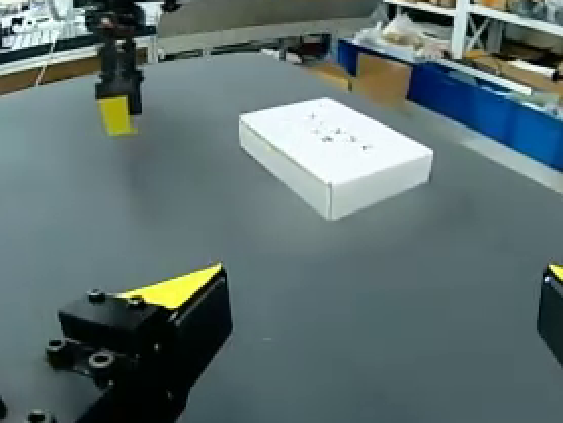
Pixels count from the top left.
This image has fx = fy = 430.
how much further is pixel (193, 138) than pixel (126, 51) from the cam
In cm, please. Roughly is fine. -> Around 24 centimetres
Is it pixel (199, 49) or pixel (432, 138) that's farther from the camera? -> Pixel (199, 49)
What's the distance to pixel (373, 13) from the camera position? In cm, please. Roughly is fine. -> Around 242 centimetres
From where the camera is, is pixel (489, 55) the more distant one compared to pixel (156, 235)? Return a boolean. -> True
